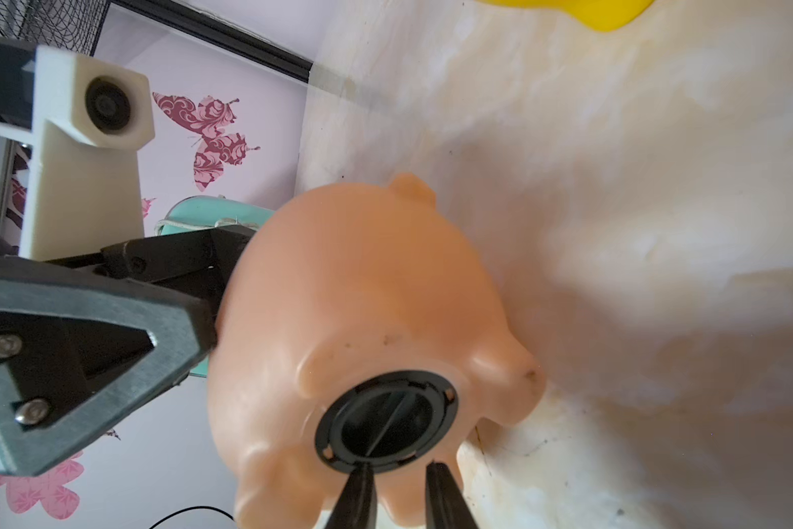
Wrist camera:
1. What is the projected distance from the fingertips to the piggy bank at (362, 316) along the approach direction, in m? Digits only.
0.008
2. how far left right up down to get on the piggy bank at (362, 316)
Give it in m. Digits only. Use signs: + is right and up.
(-0.009, 0.046)
